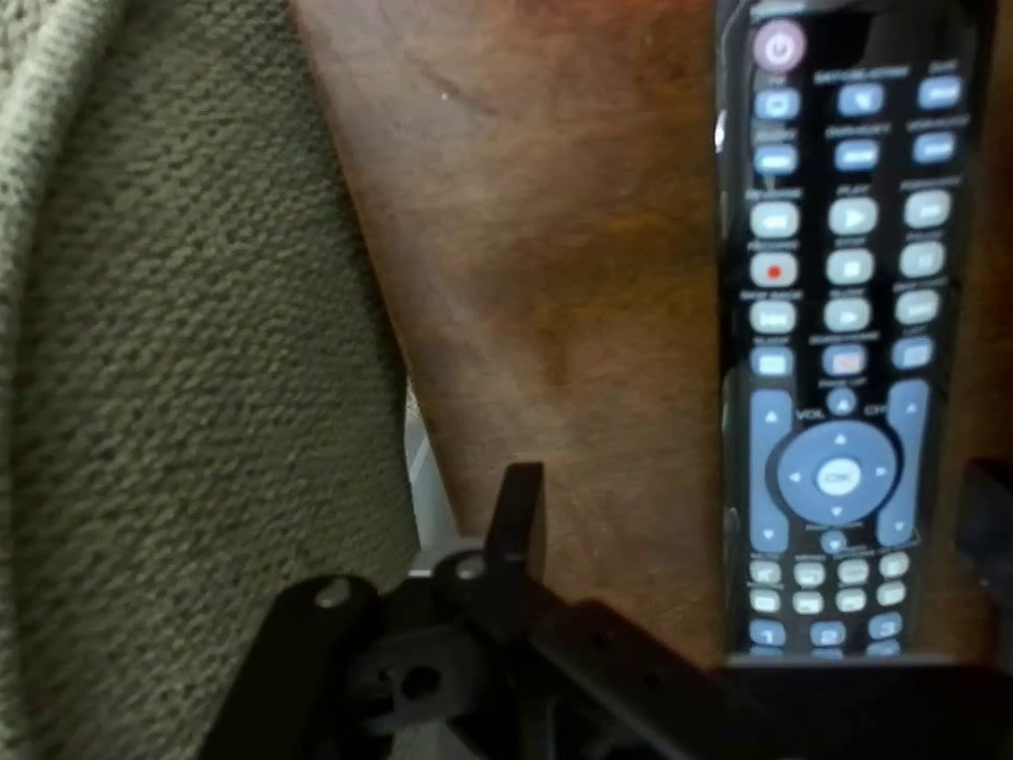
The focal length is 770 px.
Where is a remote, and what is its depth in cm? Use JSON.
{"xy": [852, 77], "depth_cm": 13.1}
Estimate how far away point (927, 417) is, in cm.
16.0
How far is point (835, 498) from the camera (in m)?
0.166
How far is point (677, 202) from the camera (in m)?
0.167
